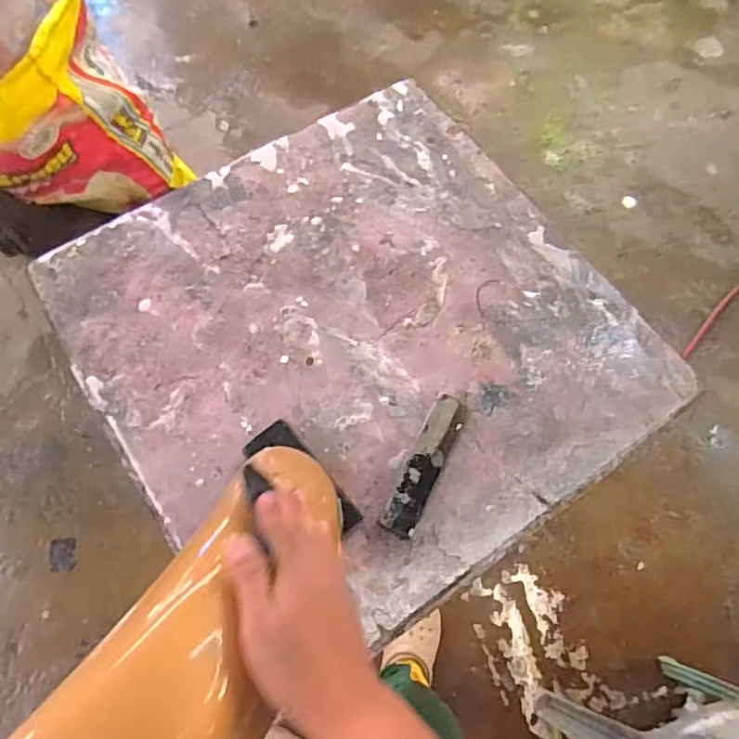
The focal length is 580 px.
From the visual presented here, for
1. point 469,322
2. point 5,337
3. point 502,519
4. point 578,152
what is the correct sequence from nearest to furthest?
point 502,519
point 469,322
point 5,337
point 578,152

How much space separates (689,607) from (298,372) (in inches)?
42.98

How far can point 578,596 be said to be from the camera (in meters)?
1.266

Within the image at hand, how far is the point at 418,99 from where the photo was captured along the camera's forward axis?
2.754ft

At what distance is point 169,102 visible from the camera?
1751mm

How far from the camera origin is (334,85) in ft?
5.637

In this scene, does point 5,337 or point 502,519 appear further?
point 5,337

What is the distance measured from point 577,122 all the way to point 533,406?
56.16 inches

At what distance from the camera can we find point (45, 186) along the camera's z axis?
4.180 feet

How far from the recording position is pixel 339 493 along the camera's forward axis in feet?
2.003

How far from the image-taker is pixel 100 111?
3.934ft

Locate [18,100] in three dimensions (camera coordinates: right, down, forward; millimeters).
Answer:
(-572, -437, 947)

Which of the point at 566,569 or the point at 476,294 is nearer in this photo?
the point at 476,294

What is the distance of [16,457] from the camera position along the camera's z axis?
1315mm

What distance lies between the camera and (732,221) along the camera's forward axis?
164.0 cm

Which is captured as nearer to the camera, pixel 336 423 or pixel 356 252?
pixel 336 423

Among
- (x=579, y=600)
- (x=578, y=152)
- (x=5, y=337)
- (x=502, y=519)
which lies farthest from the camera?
(x=578, y=152)

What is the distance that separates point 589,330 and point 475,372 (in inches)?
6.04

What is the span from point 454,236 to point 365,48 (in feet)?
4.251

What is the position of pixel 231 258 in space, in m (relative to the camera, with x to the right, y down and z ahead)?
(-0.174, -0.140, 0.733)

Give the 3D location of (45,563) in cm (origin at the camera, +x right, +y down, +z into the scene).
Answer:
(-69.4, 41.7, 124.7)

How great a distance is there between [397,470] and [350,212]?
1.133 feet

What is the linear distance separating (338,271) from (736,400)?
1198 millimetres
